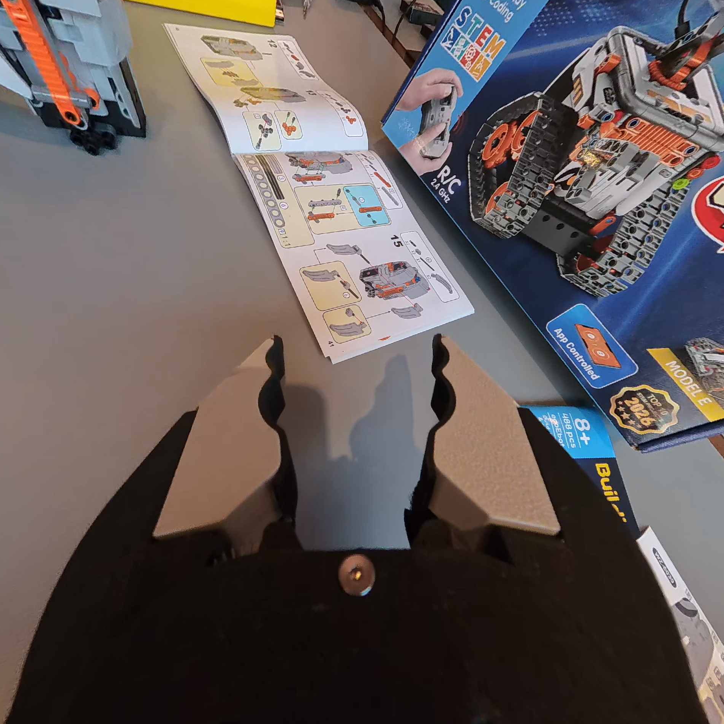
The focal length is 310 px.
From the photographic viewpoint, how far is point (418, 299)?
0.226 metres

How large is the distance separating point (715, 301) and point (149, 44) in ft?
1.491

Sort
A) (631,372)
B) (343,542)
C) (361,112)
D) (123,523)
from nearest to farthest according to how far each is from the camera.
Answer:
(123,523) < (343,542) < (631,372) < (361,112)

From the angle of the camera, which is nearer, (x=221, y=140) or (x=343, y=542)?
(x=343, y=542)

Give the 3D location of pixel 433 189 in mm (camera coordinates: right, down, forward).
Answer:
(58, -140, 248)

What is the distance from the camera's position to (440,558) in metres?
0.052

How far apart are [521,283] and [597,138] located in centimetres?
8.7

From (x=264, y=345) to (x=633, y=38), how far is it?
0.249m

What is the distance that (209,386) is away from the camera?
163mm

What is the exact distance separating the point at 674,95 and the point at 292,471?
26.6 cm

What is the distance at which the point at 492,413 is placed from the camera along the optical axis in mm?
88

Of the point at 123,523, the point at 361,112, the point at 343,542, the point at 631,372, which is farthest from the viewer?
the point at 361,112

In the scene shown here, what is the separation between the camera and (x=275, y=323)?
0.619ft

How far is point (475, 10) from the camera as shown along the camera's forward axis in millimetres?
207

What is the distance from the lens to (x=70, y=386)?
14.5 cm

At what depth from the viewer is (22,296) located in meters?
0.156

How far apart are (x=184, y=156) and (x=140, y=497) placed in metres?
0.253

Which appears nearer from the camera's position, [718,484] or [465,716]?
[465,716]

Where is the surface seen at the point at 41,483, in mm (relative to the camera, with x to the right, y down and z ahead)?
(-134, 51, 128)

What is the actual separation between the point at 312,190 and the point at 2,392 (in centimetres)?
21.5

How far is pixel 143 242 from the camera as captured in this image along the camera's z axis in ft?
0.612

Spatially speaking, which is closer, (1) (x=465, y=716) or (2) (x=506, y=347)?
(1) (x=465, y=716)

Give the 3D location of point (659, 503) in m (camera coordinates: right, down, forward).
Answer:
(0.204, 0.096, 0.210)
